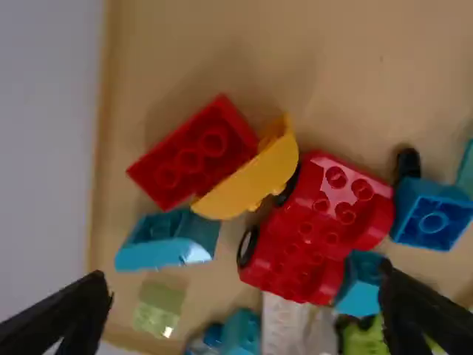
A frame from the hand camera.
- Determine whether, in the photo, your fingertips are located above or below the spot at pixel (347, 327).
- above
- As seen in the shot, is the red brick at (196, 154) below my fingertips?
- no
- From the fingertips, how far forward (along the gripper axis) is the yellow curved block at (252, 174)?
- 56 mm
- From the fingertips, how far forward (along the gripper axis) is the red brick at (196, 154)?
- 64 mm
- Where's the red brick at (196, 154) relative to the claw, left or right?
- left
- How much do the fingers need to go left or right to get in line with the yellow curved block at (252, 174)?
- right by 4 mm
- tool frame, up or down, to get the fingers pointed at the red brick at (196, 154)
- up
